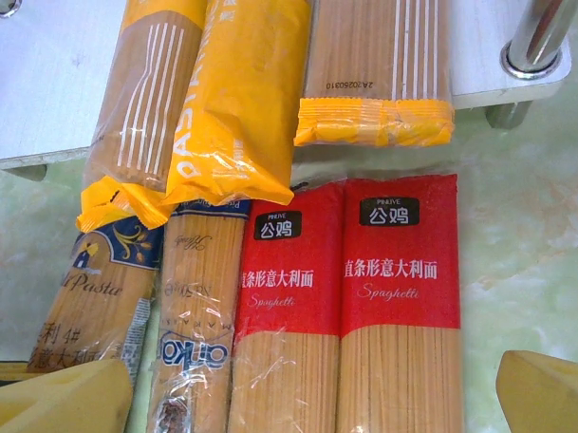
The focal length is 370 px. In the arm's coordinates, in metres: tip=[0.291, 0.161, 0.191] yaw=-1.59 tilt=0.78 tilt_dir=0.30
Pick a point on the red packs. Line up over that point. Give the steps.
Red packs: pixel (399, 313)
Going straight down, the gripper lands at: (383, 354)
Gap right in the picture: about 0.012 m
Gap up in the picture: about 0.024 m
Picture right, in the arm's axes = (cos(yaw), sin(yaw)) = (cos(-1.59), sin(-1.59)) = (-0.019, -1.000)
Picture up, in the arm's axes = (-sin(yaw), cos(yaw)) = (1.000, -0.019)
Move = gap right * picture right + gap up * picture up = 0.012 * (-0.019, -1.000) + 0.024 * (1.000, -0.019) = (0.024, -0.012) m
Goal = tip + move = (0.291, 0.161) + (0.024, -0.012) = (0.315, 0.149) m
Distance to move = sqrt(0.024^2 + (-0.012)^2) = 0.027 m
Already lined up (within 0.02 m)? 0.027 >= 0.02, so no
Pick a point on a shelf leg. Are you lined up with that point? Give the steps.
Shelf leg: pixel (536, 32)
Going straight down, the gripper lands at: (383, 354)
Gap right in the picture: about 0.097 m
Gap up in the picture: about 0.155 m
Picture right, in the arm's axes = (cos(yaw), sin(yaw)) = (cos(-1.59), sin(-1.59)) = (-0.019, -1.000)
Picture up, in the arm's axes = (-sin(yaw), cos(yaw)) = (1.000, -0.019)
Move = gap right * picture right + gap up * picture up = 0.097 * (-0.019, -1.000) + 0.155 * (1.000, -0.019) = (0.153, -0.100) m
Goal = tip + move = (0.291, 0.161) + (0.153, -0.100) = (0.444, 0.061) m
Distance to move = sqrt(0.153^2 + (-0.100)^2) = 0.183 m
Lined up (within 0.02 m)? 0.183 >= 0.02, so no
